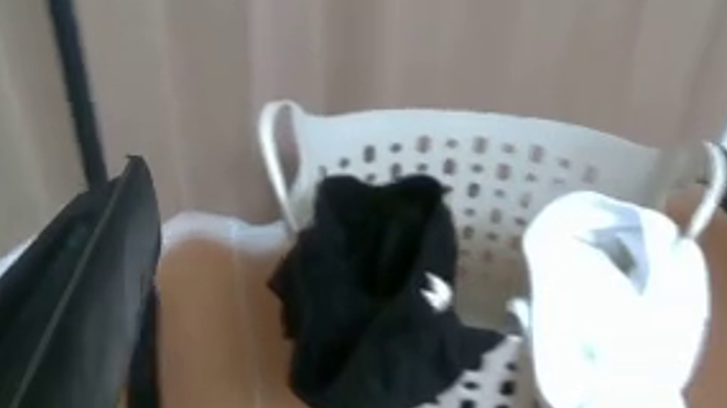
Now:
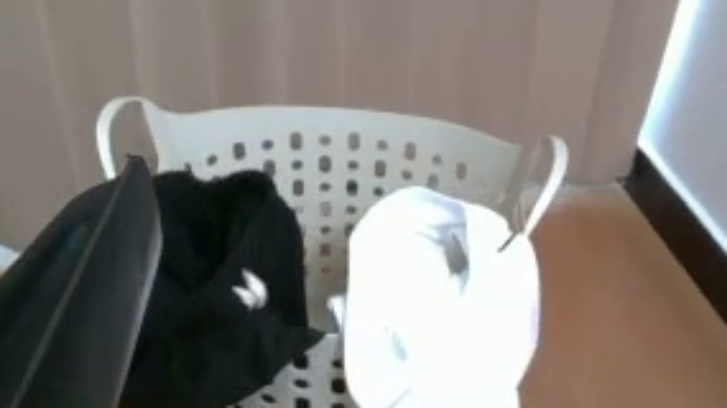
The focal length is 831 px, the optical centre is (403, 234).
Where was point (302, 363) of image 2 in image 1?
[477, 365]
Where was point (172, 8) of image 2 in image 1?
[290, 13]
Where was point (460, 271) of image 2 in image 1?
[630, 274]
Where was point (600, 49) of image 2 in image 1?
[694, 57]
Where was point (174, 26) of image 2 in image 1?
[291, 30]
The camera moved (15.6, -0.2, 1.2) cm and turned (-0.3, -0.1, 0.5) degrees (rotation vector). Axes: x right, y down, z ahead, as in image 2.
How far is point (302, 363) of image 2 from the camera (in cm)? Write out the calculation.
Match in image 1: (477, 365)
Lens distortion: small
With the camera's turn undone = (477, 365) rotated by (0.3, 0.1, -0.5) degrees = (480, 360)
Disparity in x = 480 - 302 = 178 px
Pixels from centre = 480 - 403 = 77 px
Depth = (focal length * move right - pixels from centre * move ahead) / disparity = (831 * 15.6 - 77 * 1.2) / 178 = (12963.6 - 92.4) / 178 = 12871.2 / 178 = 72.3 cm
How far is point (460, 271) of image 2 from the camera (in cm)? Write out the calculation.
Match in image 1: (630, 274)
Lens distortion: small
With the camera's turn undone = (630, 274) rotated by (0.3, 0.1, -0.5) degrees = (632, 268)
Disparity in x = 632 - 460 = 172 px
Pixels from centre = 632 - 403 = 229 px
Depth = (focal length * move right - pixels from centre * move ahead) / disparity = (831 * 15.6 - 229 * 1.2) / 172 = (12963.6 - 274.8) / 172 = 12688.8 / 172 = 73.8 cm
